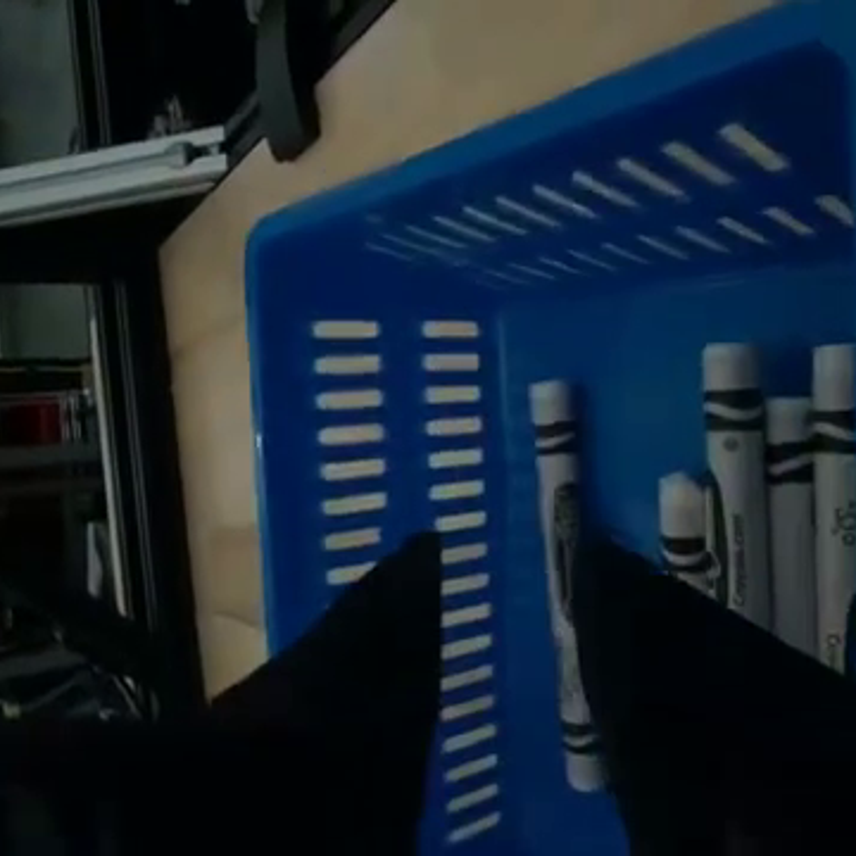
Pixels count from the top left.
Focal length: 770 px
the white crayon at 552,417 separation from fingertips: 6.1 cm.
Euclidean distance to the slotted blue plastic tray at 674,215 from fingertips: 5.6 cm.
